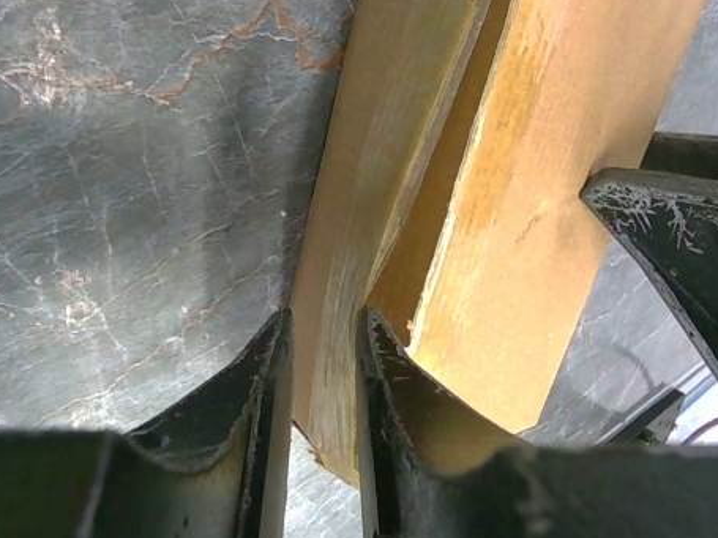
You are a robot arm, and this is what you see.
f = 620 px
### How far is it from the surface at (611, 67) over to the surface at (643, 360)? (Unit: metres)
Around 0.379 m.

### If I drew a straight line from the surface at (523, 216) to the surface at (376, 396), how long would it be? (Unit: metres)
Around 0.093 m.

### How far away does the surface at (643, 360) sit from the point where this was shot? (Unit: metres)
Around 0.492 m.

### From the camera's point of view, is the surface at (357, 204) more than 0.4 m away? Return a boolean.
False

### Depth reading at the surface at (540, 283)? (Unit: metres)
Around 0.196 m.

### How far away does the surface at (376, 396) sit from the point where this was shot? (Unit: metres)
Around 0.096 m.

